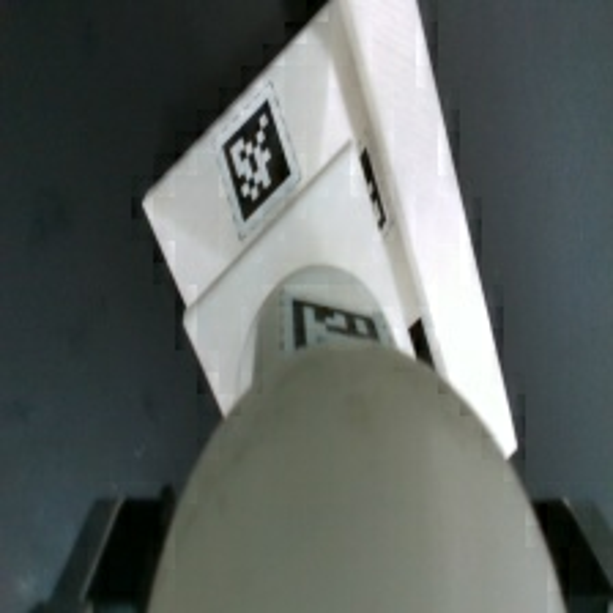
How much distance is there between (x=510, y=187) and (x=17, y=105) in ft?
0.671

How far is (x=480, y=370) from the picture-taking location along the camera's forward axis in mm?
180

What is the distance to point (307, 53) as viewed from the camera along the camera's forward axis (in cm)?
16.3

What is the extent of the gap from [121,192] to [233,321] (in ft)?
0.240

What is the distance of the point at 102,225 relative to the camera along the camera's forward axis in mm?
178

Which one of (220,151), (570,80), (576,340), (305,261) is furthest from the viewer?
(576,340)

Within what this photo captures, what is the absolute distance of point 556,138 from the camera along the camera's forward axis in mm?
194

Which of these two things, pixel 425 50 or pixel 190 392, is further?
pixel 190 392

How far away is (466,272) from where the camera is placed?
0.169m

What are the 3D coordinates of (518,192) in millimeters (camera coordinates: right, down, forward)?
(94, -28, 197)

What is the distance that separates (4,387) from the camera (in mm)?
188

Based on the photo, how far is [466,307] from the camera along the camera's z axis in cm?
17.2

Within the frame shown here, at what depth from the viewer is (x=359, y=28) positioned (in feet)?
0.475

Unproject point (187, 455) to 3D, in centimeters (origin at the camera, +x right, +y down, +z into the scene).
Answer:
(-5.9, 4.1, 20.6)

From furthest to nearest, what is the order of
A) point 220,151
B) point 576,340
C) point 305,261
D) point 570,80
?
point 576,340
point 570,80
point 220,151
point 305,261

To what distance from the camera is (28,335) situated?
7.25 inches

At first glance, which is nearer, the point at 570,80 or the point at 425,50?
the point at 425,50

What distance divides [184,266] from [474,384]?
122 mm

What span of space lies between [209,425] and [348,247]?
100 millimetres

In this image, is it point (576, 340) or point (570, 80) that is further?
point (576, 340)

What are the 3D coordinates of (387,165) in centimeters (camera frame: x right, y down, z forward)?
(2.8, -2.8, 15.8)

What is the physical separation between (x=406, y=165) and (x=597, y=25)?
3.97 inches

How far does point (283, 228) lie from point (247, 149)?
0.043 meters
